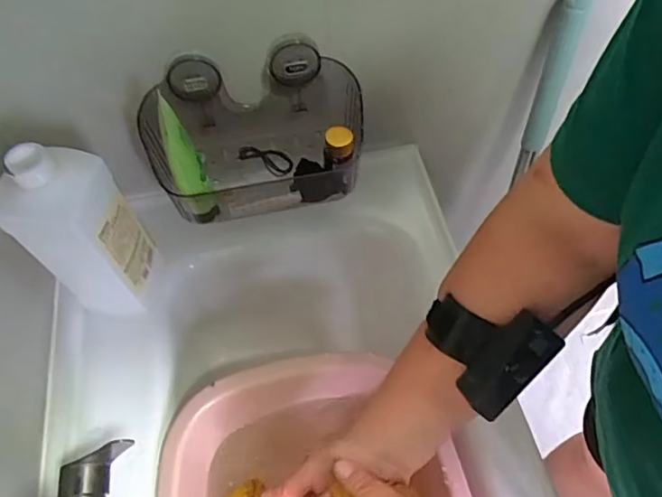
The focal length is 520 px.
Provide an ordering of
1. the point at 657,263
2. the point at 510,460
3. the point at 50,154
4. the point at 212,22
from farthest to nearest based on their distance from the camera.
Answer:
the point at 212,22 → the point at 510,460 → the point at 50,154 → the point at 657,263

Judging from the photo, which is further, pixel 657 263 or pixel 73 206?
pixel 73 206

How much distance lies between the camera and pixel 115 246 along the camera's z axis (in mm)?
505

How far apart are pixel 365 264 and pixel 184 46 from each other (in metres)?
0.337

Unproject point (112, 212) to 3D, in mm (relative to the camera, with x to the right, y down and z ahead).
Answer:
(-208, -34, 497)

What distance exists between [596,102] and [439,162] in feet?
1.521

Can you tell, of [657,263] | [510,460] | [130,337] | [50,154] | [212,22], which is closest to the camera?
[657,263]

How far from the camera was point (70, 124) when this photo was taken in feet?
1.940

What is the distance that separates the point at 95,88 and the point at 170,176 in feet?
0.524

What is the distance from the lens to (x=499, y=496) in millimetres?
501

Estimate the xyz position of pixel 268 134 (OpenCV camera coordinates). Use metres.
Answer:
(-0.076, -0.140, 0.639)

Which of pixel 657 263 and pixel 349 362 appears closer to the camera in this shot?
pixel 657 263

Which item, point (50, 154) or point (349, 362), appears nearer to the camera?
point (50, 154)

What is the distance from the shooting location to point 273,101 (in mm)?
606

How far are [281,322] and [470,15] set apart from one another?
445 mm

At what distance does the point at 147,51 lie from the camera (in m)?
0.586

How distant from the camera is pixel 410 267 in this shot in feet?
2.237

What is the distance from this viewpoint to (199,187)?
51.3 centimetres

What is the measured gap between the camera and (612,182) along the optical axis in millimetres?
287

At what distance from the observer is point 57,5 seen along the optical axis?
50.6cm

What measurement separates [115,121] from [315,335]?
0.366 m

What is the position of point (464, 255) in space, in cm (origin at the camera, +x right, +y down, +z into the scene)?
(9.8, 0.5, 38.2)

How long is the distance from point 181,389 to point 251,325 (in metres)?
0.120
